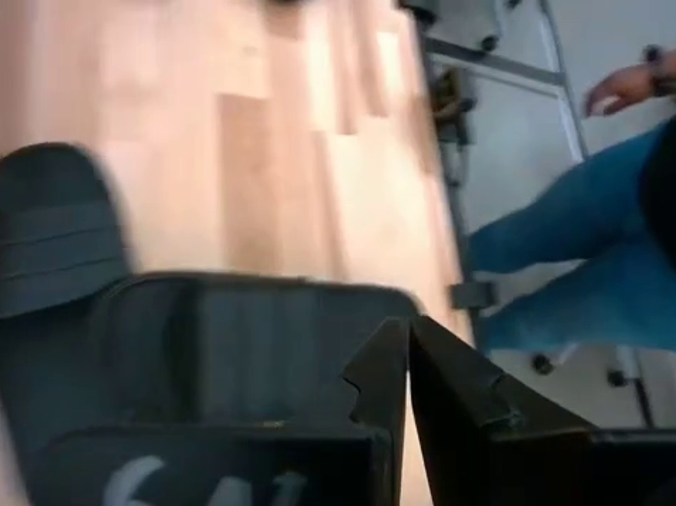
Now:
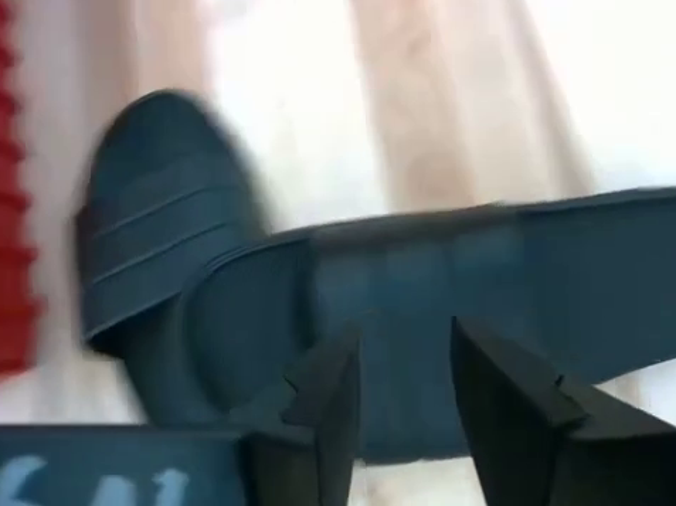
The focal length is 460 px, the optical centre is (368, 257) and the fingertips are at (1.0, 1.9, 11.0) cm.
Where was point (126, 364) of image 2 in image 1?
out of view
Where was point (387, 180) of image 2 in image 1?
[225, 247]
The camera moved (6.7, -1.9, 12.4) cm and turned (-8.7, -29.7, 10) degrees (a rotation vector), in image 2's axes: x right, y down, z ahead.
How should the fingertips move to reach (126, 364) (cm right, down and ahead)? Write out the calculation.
Same point in image 1: out of view, so can't triangulate
Estimated depth ≈ 21.8 cm
Right of the camera = (x - centre x) * depth / focal length = (126 - 368) * 21.8 / 460 = -11.5 cm
Down from the camera = (y - centre y) * depth / focal length = (364 - 257) * 21.8 / 460 = 5.1 cm
From the fingertips = (right, down, depth) - fingertips = (-11.5, 5.1, 21.8) - (1.0, 1.9, 11.0) = (-12.5, 3.2, 10.8) cm
Between the fingers? no
